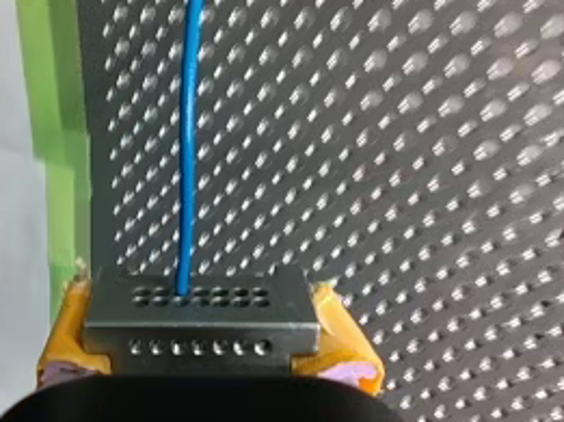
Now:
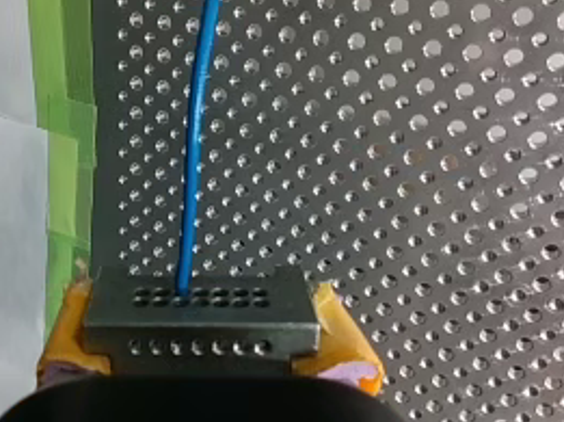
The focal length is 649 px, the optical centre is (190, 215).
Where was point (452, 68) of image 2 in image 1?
[434, 85]
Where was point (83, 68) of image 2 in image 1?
[74, 99]
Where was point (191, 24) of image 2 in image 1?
[174, 51]
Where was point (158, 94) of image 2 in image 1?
[146, 122]
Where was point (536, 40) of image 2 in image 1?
[524, 49]
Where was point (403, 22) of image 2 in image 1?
[381, 39]
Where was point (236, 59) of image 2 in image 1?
[221, 82]
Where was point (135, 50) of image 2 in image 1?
[122, 80]
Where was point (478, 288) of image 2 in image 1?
[483, 315]
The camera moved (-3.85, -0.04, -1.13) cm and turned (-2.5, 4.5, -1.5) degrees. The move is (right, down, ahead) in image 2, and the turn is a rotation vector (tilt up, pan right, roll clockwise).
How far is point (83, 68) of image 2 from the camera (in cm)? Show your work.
Same point in image 1: (74, 99)
Lens distortion: small
Corrected for the turn = (74, 99) rotated by (2.5, -4.5, 1.5) degrees = (23, 63)
Disparity in x = 23 - 83 = -60 px
Pixels from centre = 23 - 190 = -167 px
Depth = (focal length · move right - pixels from centre · move ahead) / disparity = (649 · (-3.85) - (-167) · (-1.13)) / (-60) = (-2498.65 - 188.71) / (-60) = -2687.36 / (-60) = 44.8 cm
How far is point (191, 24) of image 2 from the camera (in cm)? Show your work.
Same point in image 1: (174, 51)
Lens distortion: small
Corrected for the turn = (174, 51) rotated by (2.5, -4.5, 1.5) degrees = (127, 19)
Disparity in x = 127 - 191 = -64 px
Pixels from centre = 127 - 190 = -63 px
Depth = (focal length · move right - pixels from centre · move ahead) / disparity = (649 · (-3.85) - (-63) · (-1.13)) / (-64) = (-2498.65 - 71.19) / (-64) = -2569.84 / (-64) = 40.2 cm
